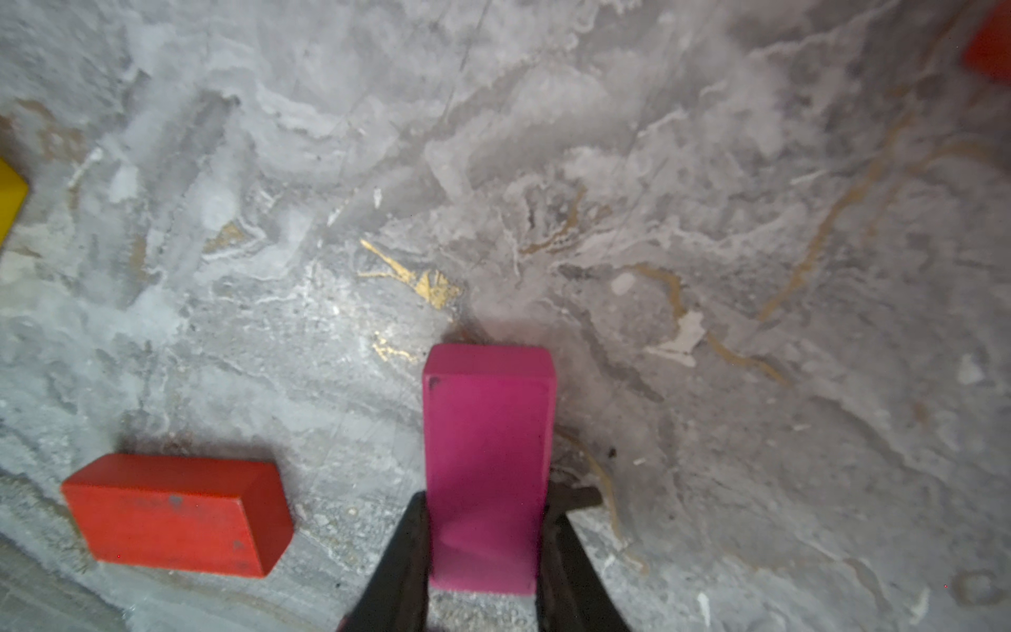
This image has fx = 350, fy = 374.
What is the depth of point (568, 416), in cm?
9.1
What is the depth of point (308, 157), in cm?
7.9
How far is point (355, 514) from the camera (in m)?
0.110
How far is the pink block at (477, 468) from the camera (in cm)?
7.7
